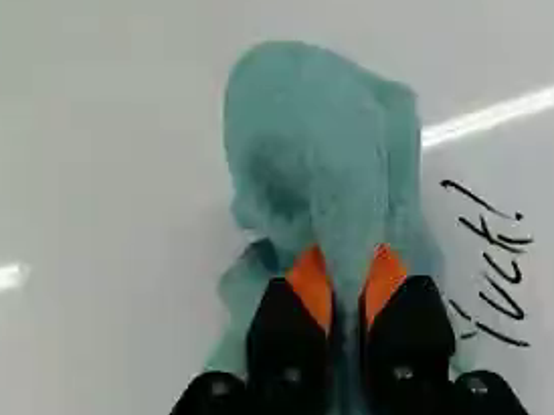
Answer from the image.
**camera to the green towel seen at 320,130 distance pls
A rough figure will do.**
About 15cm from the camera.

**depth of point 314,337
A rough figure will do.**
Its depth is about 12cm.

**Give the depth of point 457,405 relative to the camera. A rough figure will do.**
Somewhere near 12cm.

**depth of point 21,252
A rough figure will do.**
Estimated at 27cm.

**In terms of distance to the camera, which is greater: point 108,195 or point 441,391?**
Point 108,195, I'd say.

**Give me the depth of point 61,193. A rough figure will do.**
About 28cm.

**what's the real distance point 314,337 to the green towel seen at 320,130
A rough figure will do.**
The distance is about 6cm.

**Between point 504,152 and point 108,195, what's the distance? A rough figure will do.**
The distance is about 22cm.

